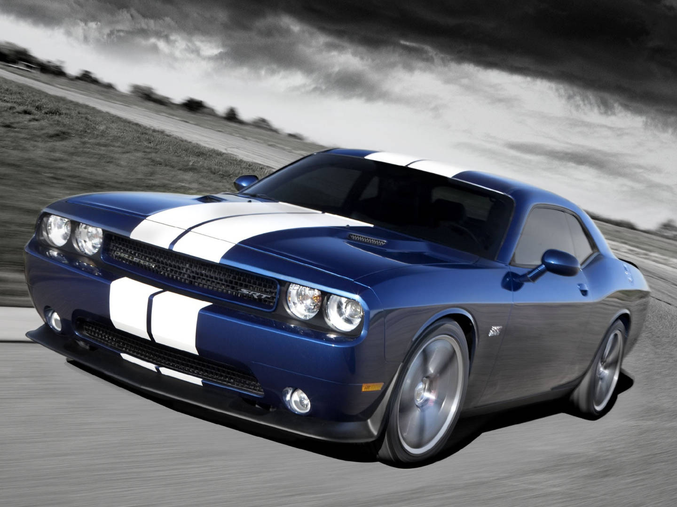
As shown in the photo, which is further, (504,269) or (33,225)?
(33,225)

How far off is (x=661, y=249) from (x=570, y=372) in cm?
2373

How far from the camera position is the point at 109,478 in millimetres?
3214

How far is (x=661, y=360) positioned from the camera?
8.29 m

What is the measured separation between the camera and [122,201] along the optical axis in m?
4.18

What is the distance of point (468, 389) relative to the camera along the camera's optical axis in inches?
166

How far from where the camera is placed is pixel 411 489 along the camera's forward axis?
371cm

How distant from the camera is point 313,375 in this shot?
135 inches

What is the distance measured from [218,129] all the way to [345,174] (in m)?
24.6

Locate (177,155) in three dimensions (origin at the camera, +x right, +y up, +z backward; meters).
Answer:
(-2.94, 1.80, -17.11)

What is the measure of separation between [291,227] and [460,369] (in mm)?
967

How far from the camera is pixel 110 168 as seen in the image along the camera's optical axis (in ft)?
44.3

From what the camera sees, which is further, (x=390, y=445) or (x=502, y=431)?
(x=502, y=431)

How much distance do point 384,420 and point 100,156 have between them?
1153 centimetres

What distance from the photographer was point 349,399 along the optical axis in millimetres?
3480

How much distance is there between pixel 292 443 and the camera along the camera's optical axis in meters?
3.78

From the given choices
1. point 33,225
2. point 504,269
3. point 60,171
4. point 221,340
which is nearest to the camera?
point 221,340

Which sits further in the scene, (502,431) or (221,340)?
(502,431)

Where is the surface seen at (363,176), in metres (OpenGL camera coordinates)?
(0.14, 0.44, -5.32)

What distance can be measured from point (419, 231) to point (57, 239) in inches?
69.1

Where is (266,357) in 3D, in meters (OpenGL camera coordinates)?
(-0.26, -0.38, -3.45)

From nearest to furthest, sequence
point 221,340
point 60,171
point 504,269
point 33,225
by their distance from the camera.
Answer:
point 221,340 → point 504,269 → point 33,225 → point 60,171

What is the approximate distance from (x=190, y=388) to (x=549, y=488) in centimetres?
165
